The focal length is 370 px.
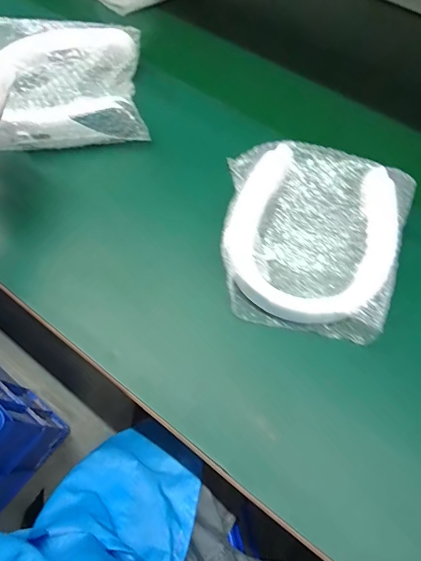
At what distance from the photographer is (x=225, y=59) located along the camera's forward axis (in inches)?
25.55

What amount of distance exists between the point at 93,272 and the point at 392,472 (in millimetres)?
561

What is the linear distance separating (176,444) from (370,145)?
60.6cm

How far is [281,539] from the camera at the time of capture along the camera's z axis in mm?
619

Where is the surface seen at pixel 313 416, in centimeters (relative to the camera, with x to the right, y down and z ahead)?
(17.7, 23.5, 62.8)

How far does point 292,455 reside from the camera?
0.620 meters

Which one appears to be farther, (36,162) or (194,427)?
(194,427)

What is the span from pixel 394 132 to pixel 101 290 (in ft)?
1.861

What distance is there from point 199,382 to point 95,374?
50.3 centimetres

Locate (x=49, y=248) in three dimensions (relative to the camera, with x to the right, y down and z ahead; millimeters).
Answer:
(-257, -50, 597)

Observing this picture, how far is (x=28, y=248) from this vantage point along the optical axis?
1.889 feet

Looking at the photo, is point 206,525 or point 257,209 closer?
point 257,209

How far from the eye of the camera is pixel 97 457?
0.559m

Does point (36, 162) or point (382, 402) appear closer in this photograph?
point (36, 162)

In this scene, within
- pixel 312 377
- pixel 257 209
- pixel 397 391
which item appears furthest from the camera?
pixel 312 377

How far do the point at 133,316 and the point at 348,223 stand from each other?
43.6 cm

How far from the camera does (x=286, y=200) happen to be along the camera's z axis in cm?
45.2

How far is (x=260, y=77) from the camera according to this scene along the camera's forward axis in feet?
2.081

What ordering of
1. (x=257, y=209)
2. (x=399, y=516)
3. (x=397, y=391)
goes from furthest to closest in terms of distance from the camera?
(x=397, y=391) → (x=399, y=516) → (x=257, y=209)

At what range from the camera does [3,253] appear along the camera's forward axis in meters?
0.552

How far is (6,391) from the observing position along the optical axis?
0.967 meters

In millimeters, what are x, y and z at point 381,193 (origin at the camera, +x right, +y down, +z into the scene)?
(196, -100, 420)

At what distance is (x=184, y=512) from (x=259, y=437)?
214 mm
